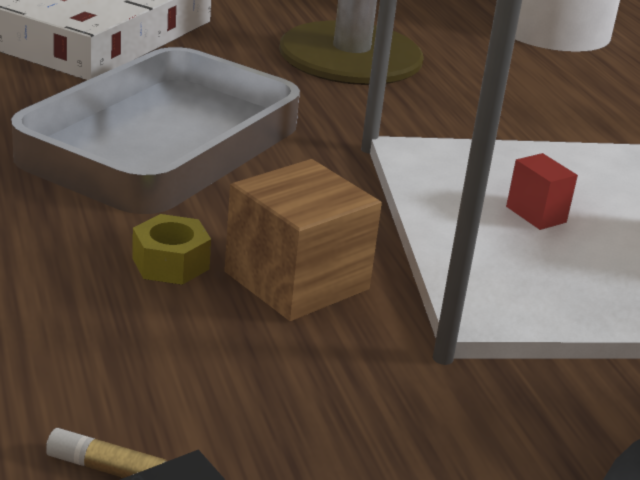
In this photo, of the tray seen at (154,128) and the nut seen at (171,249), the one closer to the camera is the nut.
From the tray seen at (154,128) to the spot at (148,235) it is 14.2 centimetres.
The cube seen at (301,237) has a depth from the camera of 50.1 centimetres.
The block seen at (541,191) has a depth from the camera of 59.2 centimetres.
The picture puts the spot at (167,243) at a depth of 56.0 centimetres.
